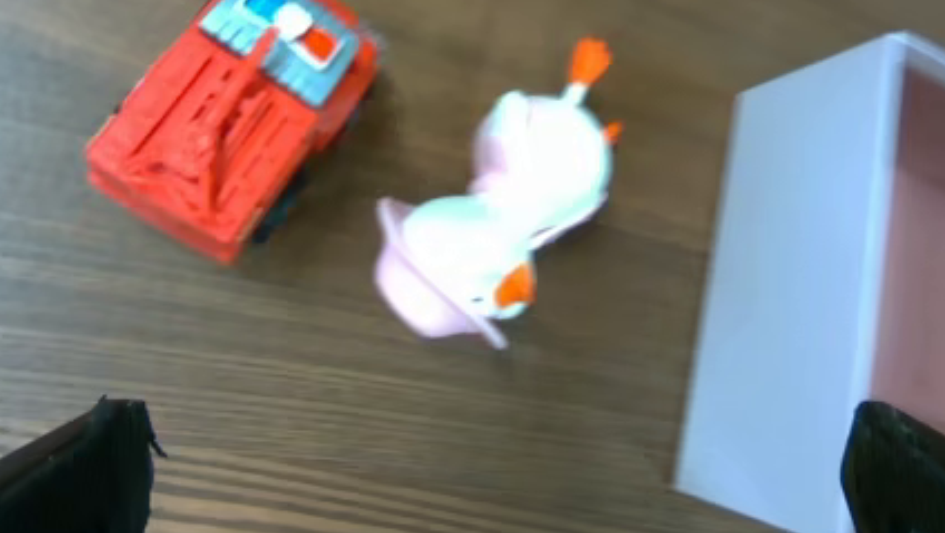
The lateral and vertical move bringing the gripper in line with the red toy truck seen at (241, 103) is 7.2 centimetres left and 0.4 centimetres up.
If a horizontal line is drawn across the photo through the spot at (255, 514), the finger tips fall above it.
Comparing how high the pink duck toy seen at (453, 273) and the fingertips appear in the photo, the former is higher.
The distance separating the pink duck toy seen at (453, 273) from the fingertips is 14.6 centimetres.
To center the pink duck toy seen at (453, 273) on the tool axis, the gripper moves 1.6 centimetres left and 6.0 centimetres down.
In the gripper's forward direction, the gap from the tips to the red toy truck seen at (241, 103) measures 11.8 centimetres.
